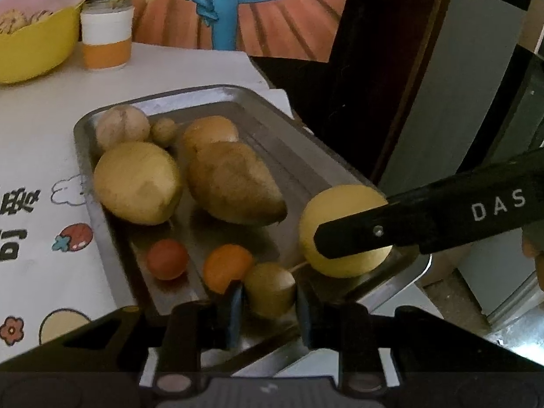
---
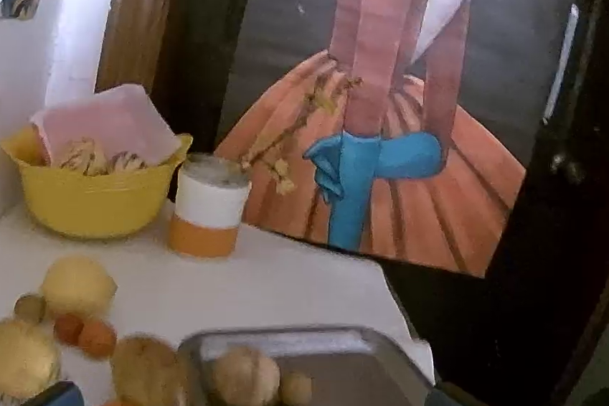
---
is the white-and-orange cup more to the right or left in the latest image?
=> left
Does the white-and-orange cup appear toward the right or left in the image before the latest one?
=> left
